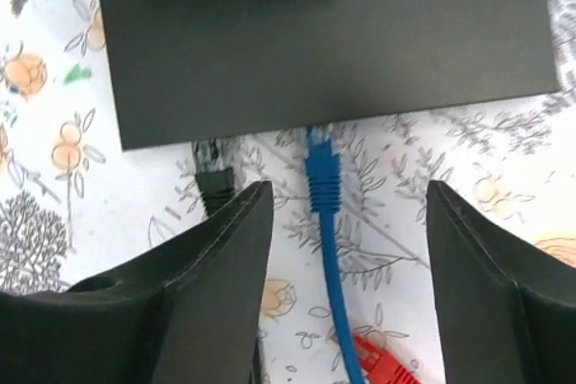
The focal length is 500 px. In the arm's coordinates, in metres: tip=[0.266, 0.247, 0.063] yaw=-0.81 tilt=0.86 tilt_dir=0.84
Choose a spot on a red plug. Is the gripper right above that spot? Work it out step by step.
Red plug: at (385, 371)
Going straight down, the gripper lands at: (362, 174)
Error right in the picture ~ 0.011 m
Error up in the picture ~ -0.080 m
Picture right, in the arm's axes = (cos(yaw), sin(yaw)) = (cos(-0.81), sin(-0.81)) = (0.689, -0.724)
Picture up, in the arm's axes = (-sin(yaw), cos(yaw)) = (0.724, 0.689)
Move = error right * picture right + error up * picture up = 0.011 * (0.689, -0.724) + (-0.080) * (0.724, 0.689) = (-0.050, -0.063) m
Goal = tip + move = (0.266, 0.247) + (-0.050, -0.063) = (0.216, 0.184) m
Length of the move = sqrt((-0.050)**2 + (-0.063)**2) = 0.080 m
Lined up (within 0.02 m)? 0.080 >= 0.02, so no
